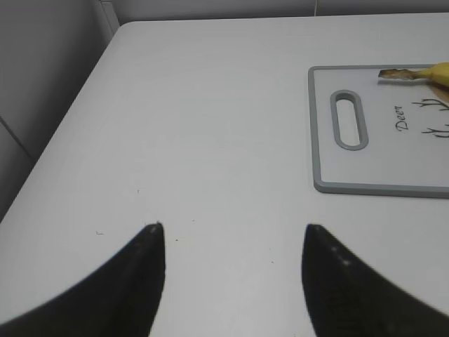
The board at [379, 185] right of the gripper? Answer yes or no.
yes
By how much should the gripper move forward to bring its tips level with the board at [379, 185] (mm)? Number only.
250
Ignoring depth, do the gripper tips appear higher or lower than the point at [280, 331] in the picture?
higher
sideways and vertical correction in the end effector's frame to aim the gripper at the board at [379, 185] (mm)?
166 to the right, 93 down
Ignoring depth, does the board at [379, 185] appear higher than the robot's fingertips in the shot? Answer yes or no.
yes
